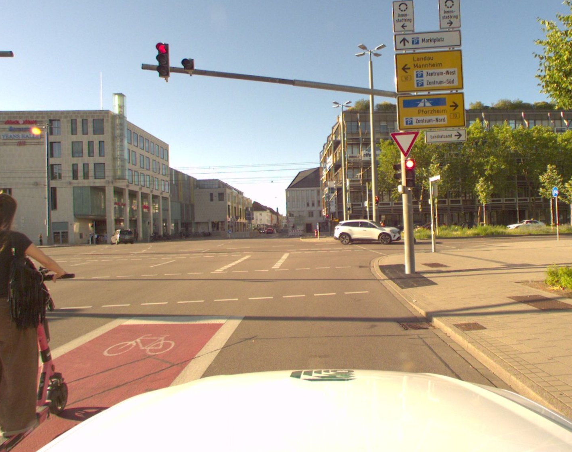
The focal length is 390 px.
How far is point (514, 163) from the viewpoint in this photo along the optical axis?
5509 centimetres

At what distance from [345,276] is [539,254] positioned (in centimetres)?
849

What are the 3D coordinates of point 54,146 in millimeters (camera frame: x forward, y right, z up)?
(64548, -36276, 12442)

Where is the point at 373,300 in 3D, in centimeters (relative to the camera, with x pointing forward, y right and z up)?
(757, 174, -145)

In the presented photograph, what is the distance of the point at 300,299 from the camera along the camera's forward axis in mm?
7877

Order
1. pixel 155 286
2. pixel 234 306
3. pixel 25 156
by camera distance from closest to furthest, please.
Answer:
pixel 234 306 → pixel 155 286 → pixel 25 156

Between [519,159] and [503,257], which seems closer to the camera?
[503,257]

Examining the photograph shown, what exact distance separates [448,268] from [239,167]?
25.3 meters

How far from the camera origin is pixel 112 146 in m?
65.2

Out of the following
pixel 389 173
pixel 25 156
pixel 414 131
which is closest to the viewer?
pixel 414 131

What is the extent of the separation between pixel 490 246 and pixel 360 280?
42.5 ft

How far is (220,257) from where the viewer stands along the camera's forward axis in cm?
1920

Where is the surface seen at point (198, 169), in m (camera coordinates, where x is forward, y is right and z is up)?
(34.52, -7.47, 4.87)

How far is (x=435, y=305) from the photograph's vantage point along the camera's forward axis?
669cm

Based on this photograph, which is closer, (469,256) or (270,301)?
(270,301)

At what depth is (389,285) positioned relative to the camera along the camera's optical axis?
9247 mm

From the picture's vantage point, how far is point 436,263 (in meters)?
13.0

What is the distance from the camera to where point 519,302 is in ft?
20.8

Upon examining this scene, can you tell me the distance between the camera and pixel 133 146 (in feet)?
239

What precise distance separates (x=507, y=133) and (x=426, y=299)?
5532 centimetres

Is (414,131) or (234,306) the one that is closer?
(234,306)

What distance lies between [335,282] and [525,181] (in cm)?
6945

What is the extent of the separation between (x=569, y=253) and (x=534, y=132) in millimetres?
52537
